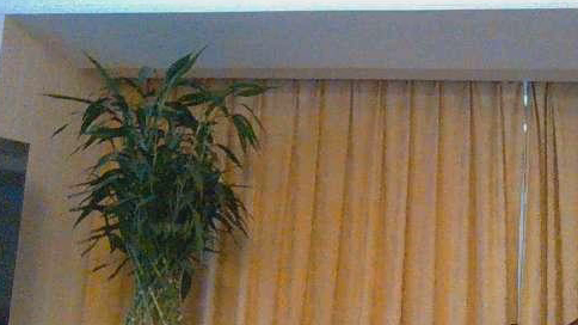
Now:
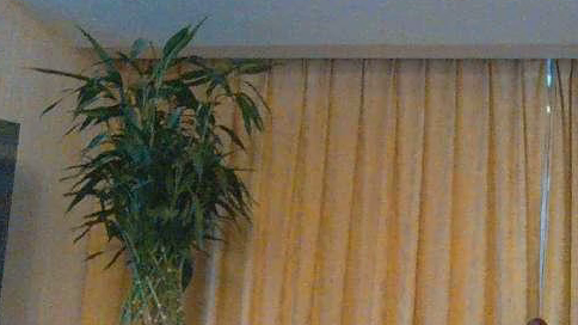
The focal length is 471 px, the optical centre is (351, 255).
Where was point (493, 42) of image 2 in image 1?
[473, 66]
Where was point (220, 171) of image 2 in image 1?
[218, 187]
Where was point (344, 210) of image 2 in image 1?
[334, 223]
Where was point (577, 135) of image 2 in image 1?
[552, 152]
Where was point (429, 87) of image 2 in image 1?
[413, 107]
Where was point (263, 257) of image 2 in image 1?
[257, 267]
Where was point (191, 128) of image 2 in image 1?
[191, 147]
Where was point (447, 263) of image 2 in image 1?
[431, 272]
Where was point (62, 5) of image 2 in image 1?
[68, 31]
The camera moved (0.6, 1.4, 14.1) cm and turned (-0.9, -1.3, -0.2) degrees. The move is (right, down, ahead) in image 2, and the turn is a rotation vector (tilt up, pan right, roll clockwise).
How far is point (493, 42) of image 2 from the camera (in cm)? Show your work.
In image 1: (473, 66)
Lens distortion: small
With the camera's turn undone = (473, 66) rotated by (0.9, 1.3, 0.2) degrees = (486, 57)
Parallax in y = 57 − 42 = 15 px
Pixels from centre = 57 − 255 = -198 px
Depth = (focal length × move down − pixels from centre × move ahead) / parallax = (471 × 1.4 − (-198) × 14.1) / 15 = (659.4 − (-2791.8)) / 15 = 3451.2 / 15 = 230.1 cm
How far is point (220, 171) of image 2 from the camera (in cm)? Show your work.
In image 1: (218, 187)
Lens distortion: small
With the camera's turn undone = (218, 187) rotated by (0.9, 1.3, 0.2) degrees = (229, 179)
Parallax in x = 229 − 220 = 9 px, too small to triangulate
Depth by eye ≈ 199.4 cm
